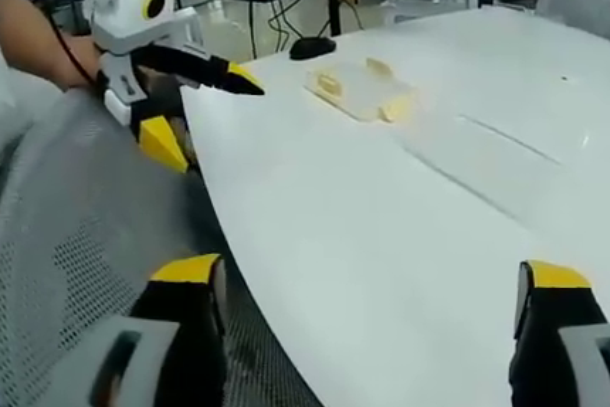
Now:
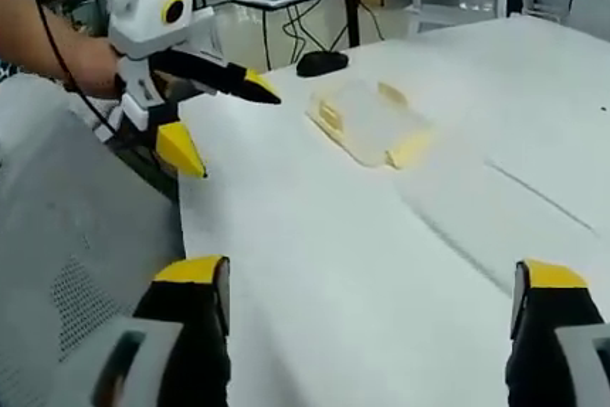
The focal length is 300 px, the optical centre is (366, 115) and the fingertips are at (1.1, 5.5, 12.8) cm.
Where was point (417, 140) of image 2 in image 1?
[405, 100]
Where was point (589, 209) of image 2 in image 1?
[559, 150]
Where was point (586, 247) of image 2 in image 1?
[557, 181]
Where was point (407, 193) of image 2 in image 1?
[400, 139]
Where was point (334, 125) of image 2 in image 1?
[332, 91]
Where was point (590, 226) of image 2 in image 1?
[560, 163]
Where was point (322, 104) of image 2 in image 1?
[321, 75]
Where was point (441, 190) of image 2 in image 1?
[429, 136]
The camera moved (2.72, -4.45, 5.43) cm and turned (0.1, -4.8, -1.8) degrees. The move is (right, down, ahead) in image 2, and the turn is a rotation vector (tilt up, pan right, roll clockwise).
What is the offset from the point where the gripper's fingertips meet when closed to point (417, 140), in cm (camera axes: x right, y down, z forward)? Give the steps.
In image 1: (405, 100)
Lens distortion: small
Corrected for the turn = (405, 100) rotated by (-0.1, 4.8, 1.8) degrees = (431, 102)
Shift in y = 102 - 140 = -38 px
Pixels from centre = 102 - 115 = -13 px
Depth = (focal length · move down - pixels from centre · move ahead) / shift = (300 · (-4.45) - (-13) · 5.43) / (-38) = (-1335 - (-70.59)) / (-38) = -1264.41 / (-38) = 33.3 cm
Right of the camera = (x - centre x) · depth / focal length = (417 - 366) · 33.3 / 300 = 5.7 cm
Down from the camera = (y - centre y) · depth / focal length = (140 - 115) · 33.3 / 300 = 2.8 cm
Offset = (right, down, depth) - fingertips = (5.7, 2.8, 33.3) - (1.1, 5.5, 12.8) = (4.6, -2.7, 20.5) cm
If I closed now, would that point be between the fingertips? no
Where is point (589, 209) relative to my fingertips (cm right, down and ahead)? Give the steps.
In image 1: (559, 150)
Lens distortion: too large to triangulate
Depth ≈ 22.4 cm
Right of the camera ≈ 22.0 cm
Down from the camera ≈ 9.2 cm
Offset = (right, down, depth) - fingertips = (22.0, 9.2, 22.4) - (1.1, 5.5, 12.8) = (20.9, 3.7, 9.6) cm
If I closed now, would that point be between the fingertips? no
